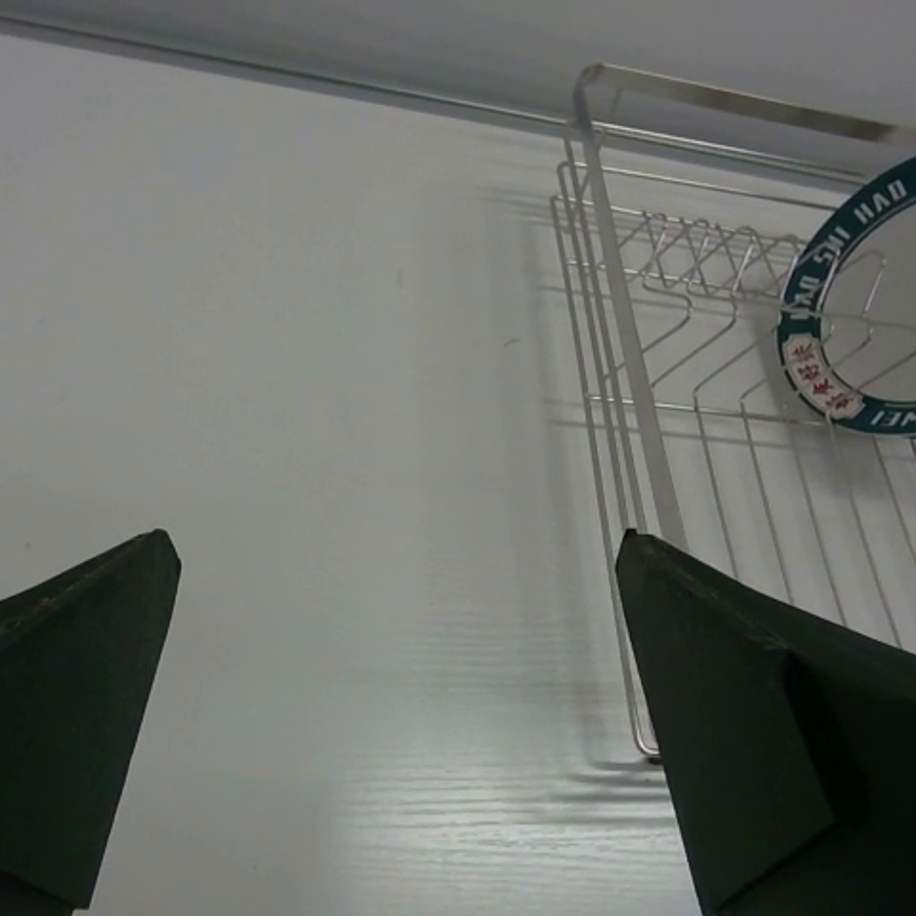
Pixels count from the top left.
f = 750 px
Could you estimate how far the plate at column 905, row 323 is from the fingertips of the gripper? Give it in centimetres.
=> Around 43.3 cm
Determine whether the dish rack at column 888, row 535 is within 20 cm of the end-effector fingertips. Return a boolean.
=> False
